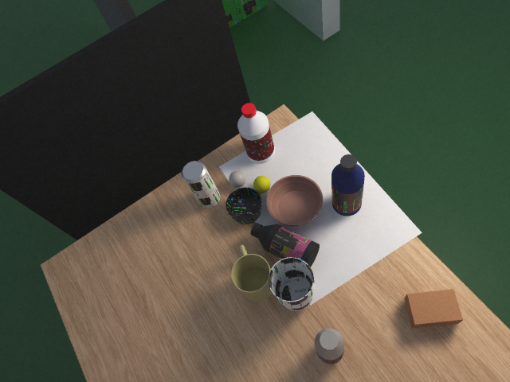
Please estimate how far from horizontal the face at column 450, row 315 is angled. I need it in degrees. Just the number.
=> 0
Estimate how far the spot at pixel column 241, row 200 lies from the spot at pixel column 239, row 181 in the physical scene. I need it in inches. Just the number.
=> 2
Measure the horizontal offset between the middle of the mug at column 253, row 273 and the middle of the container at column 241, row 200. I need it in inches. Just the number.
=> 7
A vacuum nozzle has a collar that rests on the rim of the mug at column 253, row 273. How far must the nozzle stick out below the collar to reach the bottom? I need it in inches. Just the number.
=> 3
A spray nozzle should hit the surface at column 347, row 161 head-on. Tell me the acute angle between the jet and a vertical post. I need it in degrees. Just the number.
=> 0
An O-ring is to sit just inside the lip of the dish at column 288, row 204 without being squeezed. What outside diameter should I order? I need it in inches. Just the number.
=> 5
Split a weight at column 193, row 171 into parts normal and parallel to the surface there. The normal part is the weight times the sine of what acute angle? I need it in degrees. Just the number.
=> 90
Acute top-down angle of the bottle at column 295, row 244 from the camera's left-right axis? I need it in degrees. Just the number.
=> 31
